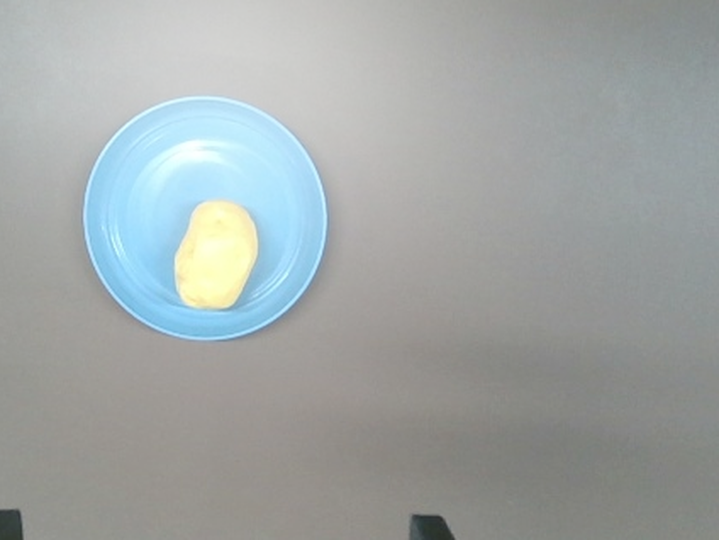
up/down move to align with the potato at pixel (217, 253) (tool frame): 5 centimeters up
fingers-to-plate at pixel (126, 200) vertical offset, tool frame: 9 centimeters up
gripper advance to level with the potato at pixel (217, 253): 35 centimeters
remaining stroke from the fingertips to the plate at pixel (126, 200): 39 centimeters
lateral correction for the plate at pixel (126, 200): 10 centimeters to the left
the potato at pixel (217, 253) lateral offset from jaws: 2 centimeters to the left
